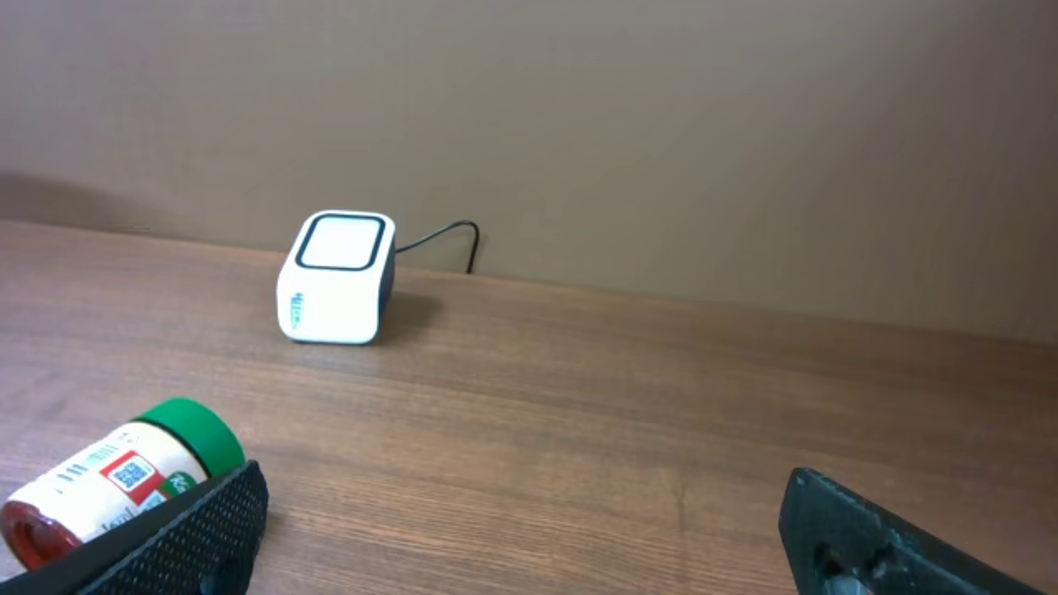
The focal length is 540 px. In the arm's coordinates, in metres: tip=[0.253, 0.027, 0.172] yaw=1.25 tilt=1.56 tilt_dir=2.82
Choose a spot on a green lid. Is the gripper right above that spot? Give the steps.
Green lid: pixel (182, 415)
Spot straight below the gripper: below the image
Gap right in the image ≈ -0.176 m
Gap up in the image ≈ 0.160 m
Image right, in the arm's axes = (cos(yaw), sin(yaw)) = (cos(1.25), sin(1.25)) = (0.315, 0.949)
Image up, in the arm's axes = (-sin(yaw), cos(yaw)) = (-0.949, 0.315)
Move = gap right × image right + gap up × image up = -0.176 × (0.315, 0.949) + 0.160 × (-0.949, 0.315) = (-0.207, -0.117) m
New position = tip + move = (0.253, 0.027) + (-0.207, -0.117) = (0.046, -0.090) m
Length of the move = √((-0.207)² + (-0.117)²) = 0.238 m
Lined up (within 0.02 m)? 0.238 ≥ 0.02, so no
